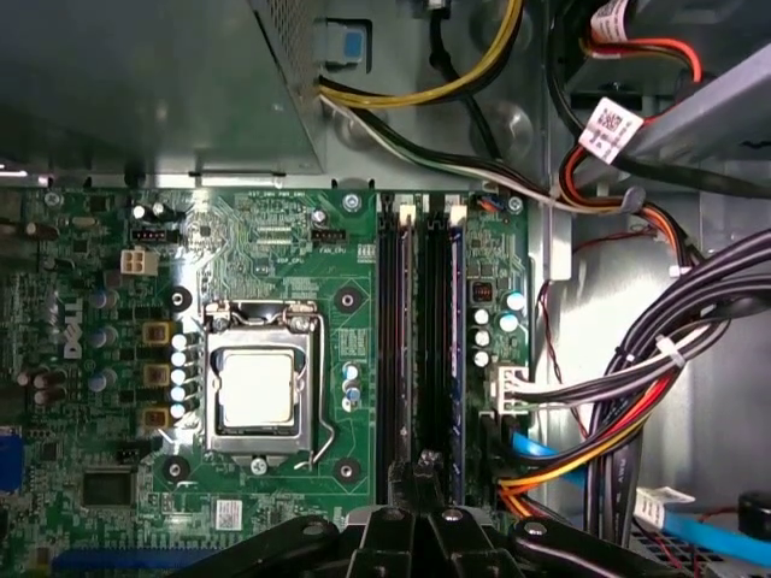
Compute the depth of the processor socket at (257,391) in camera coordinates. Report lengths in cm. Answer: 20.5 cm
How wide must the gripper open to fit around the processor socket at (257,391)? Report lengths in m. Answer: 0.032 m
